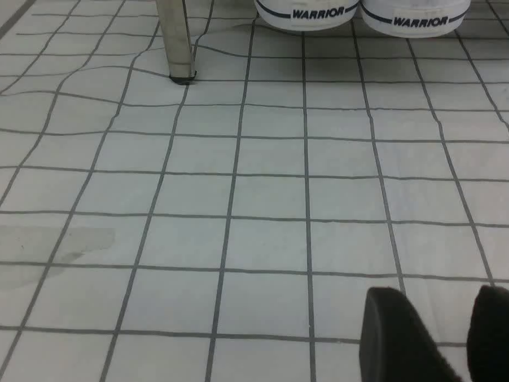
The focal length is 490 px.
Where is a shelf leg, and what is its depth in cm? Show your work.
Location: (177, 44)
Edges: (164, 43), (190, 39)
Size in the image = √((190 - 164)² + (43 - 39)²) = 26 px
True size ≈ 2.1 cm
Depth = focal length × true size / size in the image = 490 × 2.1 / 26 = 39.6 cm
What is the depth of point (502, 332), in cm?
10.1
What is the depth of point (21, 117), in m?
0.38
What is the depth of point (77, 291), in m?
0.27
